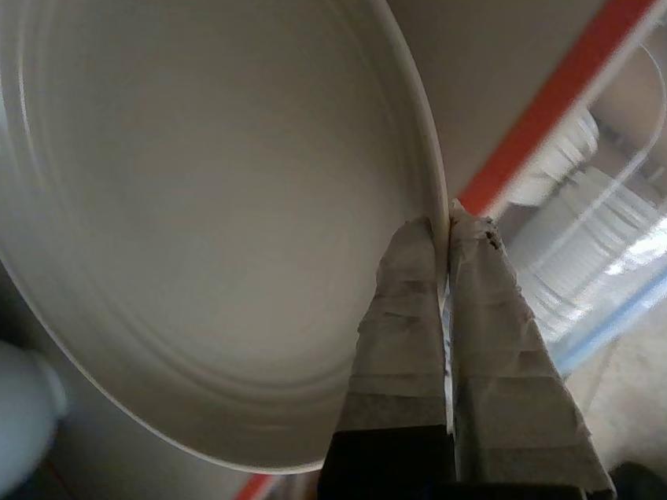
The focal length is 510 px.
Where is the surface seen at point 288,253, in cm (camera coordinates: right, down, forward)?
(-1.5, 0.1, 18.2)

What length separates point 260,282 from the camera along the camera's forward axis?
7.50 inches

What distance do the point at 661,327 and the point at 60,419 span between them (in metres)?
0.634

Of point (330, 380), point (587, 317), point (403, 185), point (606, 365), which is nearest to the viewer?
point (403, 185)

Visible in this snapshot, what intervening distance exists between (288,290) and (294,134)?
5.6 cm

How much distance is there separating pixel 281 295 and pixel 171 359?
54 millimetres

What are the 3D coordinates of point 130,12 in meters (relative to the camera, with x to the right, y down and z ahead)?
(-0.066, -0.078, 0.174)

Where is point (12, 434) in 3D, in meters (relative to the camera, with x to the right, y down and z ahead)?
(-0.200, 0.117, 0.343)

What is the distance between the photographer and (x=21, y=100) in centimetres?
19.0

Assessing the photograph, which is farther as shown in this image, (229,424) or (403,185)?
(229,424)

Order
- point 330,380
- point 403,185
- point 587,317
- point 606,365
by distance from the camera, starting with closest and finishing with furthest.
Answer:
point 403,185 < point 330,380 < point 587,317 < point 606,365

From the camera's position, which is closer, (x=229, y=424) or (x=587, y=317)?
(x=229, y=424)

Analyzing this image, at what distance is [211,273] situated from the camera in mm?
199

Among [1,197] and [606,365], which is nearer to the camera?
[1,197]

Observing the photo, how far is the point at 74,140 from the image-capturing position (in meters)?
0.199

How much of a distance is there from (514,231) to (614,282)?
82mm

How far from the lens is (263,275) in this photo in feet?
0.620

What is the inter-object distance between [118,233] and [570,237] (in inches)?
10.72

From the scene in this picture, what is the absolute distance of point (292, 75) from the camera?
0.155 m

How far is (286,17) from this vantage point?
14.6 cm

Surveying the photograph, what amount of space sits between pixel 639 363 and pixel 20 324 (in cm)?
66.1

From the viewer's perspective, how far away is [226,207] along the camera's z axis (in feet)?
0.622

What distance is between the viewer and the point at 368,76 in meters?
0.136
